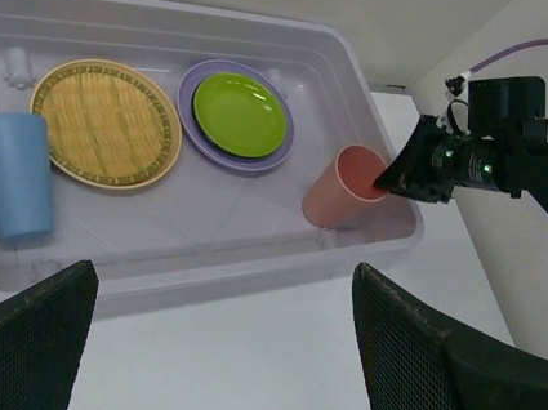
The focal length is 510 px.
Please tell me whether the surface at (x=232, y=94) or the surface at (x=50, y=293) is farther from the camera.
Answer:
My answer is the surface at (x=232, y=94).
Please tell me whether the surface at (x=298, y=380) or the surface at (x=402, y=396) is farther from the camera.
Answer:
My answer is the surface at (x=298, y=380).
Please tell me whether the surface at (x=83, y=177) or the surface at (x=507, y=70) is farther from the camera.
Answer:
My answer is the surface at (x=507, y=70).
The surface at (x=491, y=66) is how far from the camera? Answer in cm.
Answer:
I'd estimate 95.0 cm.
